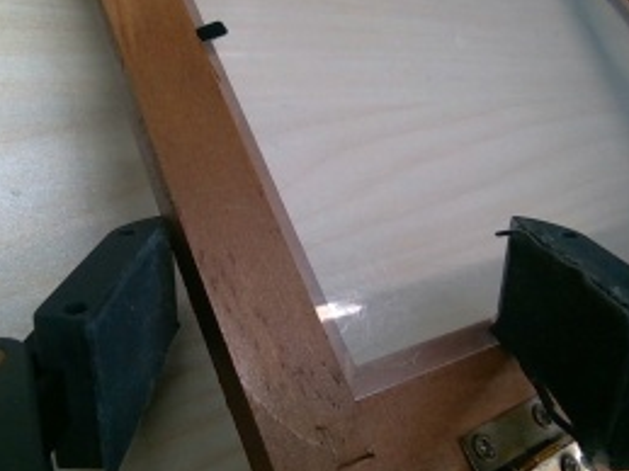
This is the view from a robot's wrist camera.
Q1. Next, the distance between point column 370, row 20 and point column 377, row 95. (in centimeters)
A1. 3.3 centimeters

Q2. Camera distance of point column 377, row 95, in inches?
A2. 6.9 inches

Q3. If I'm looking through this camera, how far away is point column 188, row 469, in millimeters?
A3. 109 millimeters

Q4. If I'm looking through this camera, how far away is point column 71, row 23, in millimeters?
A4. 130 millimeters

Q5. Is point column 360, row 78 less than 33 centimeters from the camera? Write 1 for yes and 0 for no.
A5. 1

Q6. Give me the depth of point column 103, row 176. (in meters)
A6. 0.121 meters

